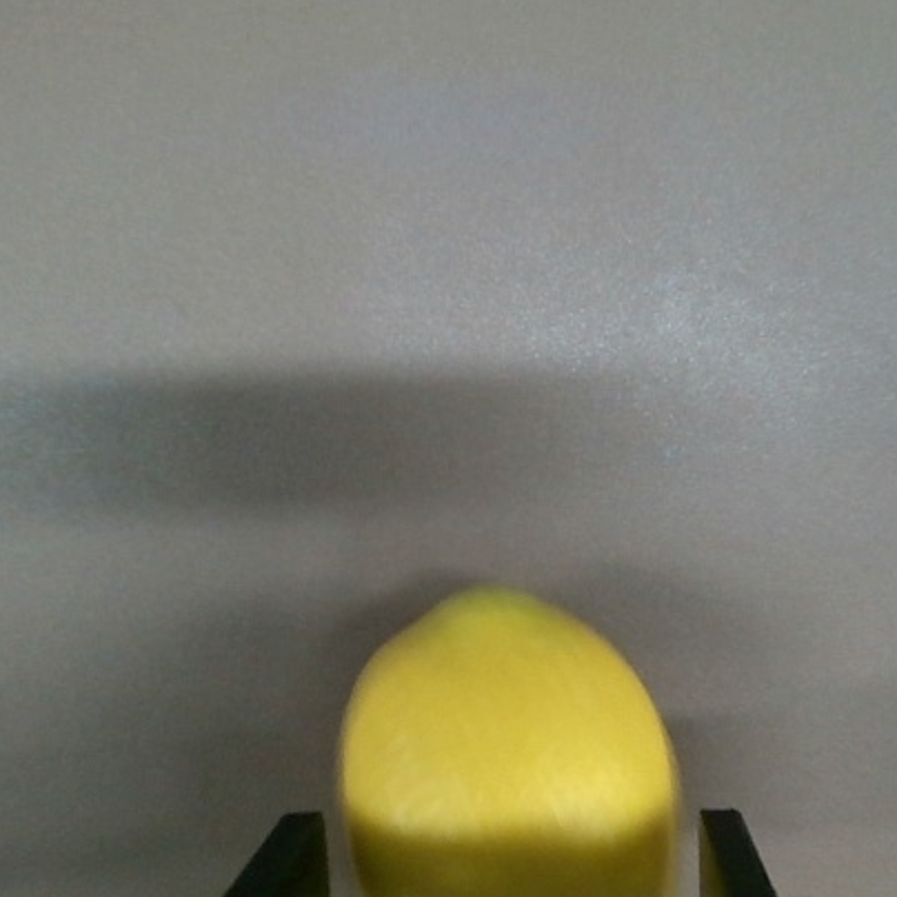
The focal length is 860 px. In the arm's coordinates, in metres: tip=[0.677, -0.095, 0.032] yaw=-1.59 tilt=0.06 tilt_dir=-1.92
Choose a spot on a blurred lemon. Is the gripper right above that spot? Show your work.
Blurred lemon: at (507, 804)
Spot straight below the gripper: (512, 840)
Error right in the picture ≈ 0.000 m
Error up in the picture ≈ 0.020 m
Picture right, in the arm's axes = (cos(yaw), sin(yaw)) = (cos(-1.59), sin(-1.59)) = (-0.019, -1.000)
Picture up, in the arm's axes = (-sin(yaw), cos(yaw)) = (1.000, -0.019)
Move = error right * picture right + error up * picture up = 0.000 * (-0.019, -1.000) + 0.020 * (1.000, -0.019) = (0.020, 0.000) m
New position = tip + move = (0.677, -0.095) + (0.020, 0.000) = (0.697, -0.095) m
Distance to move = sqrt(0.020^2 + 0.000^2) = 0.02000 m
Lined up (within 0.02 m)? 0.02000 >= 0.02, so no
